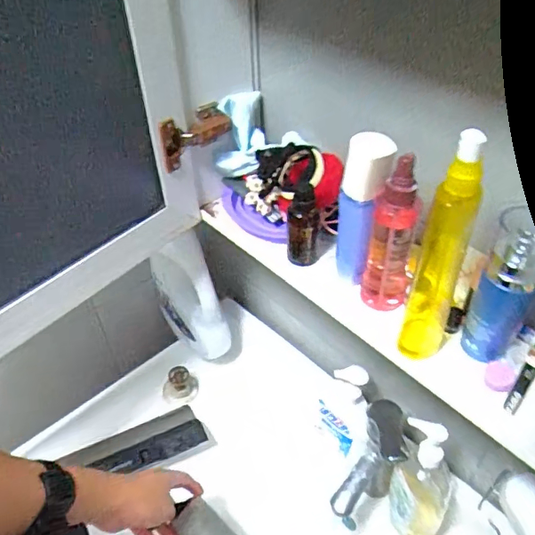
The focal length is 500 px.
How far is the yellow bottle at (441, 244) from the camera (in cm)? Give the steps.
Edge pixels: (476, 128), (413, 360)
Physical size ≈ 19.8 cm
Size in pixels = √((476 − 413)² + (360 − 128)²) = 240 px
Depth = focal length × physical size / size in pixels = 500 × 19.8 / 240 = 41.2 cm
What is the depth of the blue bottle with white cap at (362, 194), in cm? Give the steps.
Edge pixels: (377, 132), (341, 277)
Physical size ≈ 14.6 cm
Size in pixels = √((377 − 341)² + (277 − 132)²) = 149 px
Depth = focal length × physical size / size in pixels = 500 × 14.6 / 149 = 49.0 cm
